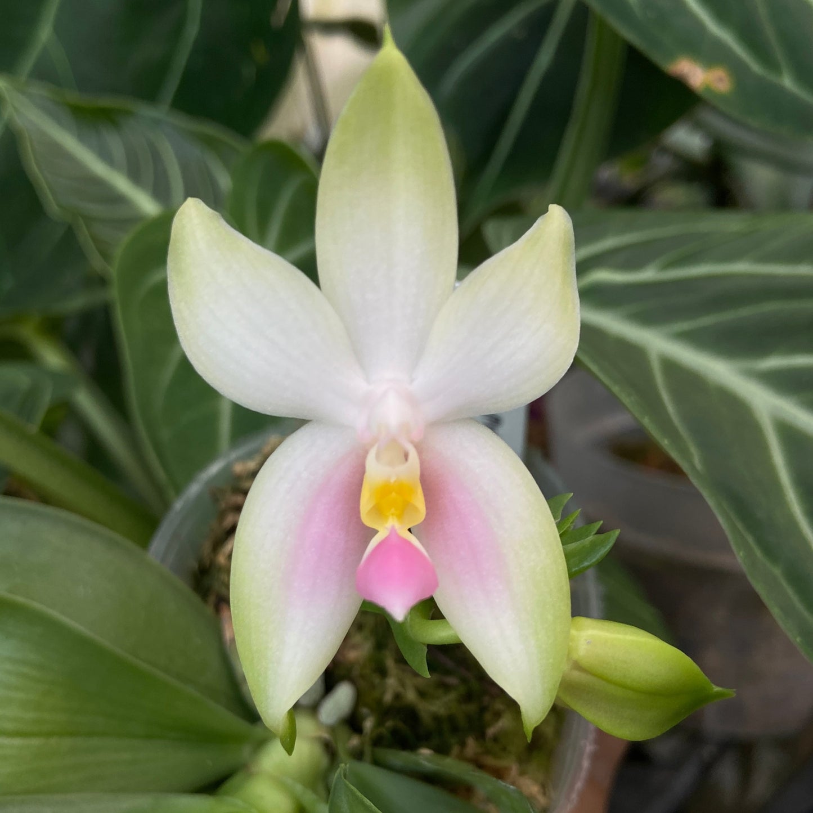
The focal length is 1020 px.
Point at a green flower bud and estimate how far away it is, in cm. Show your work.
Location: (630, 679)
Edges: (568, 660), (731, 696)
Span in the image = sqrt((731 - 568)^2 + (696 - 660)^2) = 167 px
Actual span: about 1.6 cm
Distance from the camera = focal length * actual span / span in the image = 1020 * 1.6 / 167 = 9.8 cm
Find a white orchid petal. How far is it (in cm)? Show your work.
Location: (387, 216)
Edges: (387, 374), (389, 40)
Span in the image = sqrt((389 - 387)^2 + (374 - 40)^2) = 334 px
Actual span: about 3.3 cm
Distance from the camera = focal length * actual span / span in the image = 1020 * 3.3 / 334 = 10.1 cm
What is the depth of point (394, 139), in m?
0.10
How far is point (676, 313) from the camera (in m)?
0.14
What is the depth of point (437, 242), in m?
0.10
